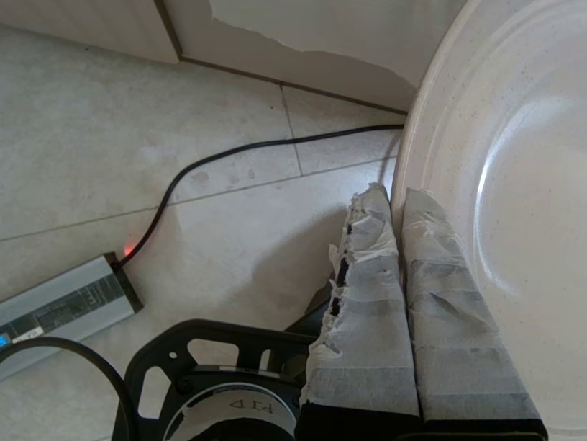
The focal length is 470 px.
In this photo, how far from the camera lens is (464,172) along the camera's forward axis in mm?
148

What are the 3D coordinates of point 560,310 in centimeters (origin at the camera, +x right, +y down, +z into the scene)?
(10.0, 3.4, 16.3)

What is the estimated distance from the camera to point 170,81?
0.785 meters

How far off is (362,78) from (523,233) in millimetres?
539

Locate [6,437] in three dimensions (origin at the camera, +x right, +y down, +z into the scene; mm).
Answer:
(-444, 339, 785)

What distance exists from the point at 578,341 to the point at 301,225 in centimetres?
65.4

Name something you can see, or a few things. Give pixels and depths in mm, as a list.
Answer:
- power box (49, 312): 733 mm

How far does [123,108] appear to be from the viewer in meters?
0.781

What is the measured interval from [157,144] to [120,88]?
10.0 centimetres

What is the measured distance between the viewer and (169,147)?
789mm

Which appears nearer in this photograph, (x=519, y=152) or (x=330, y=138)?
(x=519, y=152)

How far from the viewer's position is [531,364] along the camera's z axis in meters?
0.162

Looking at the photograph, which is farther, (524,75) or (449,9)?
(449,9)

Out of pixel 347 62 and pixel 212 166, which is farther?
pixel 212 166

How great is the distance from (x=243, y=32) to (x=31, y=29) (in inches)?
13.08

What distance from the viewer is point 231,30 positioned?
596 mm

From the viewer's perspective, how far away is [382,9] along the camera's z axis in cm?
43.2

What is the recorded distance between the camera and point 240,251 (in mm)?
803
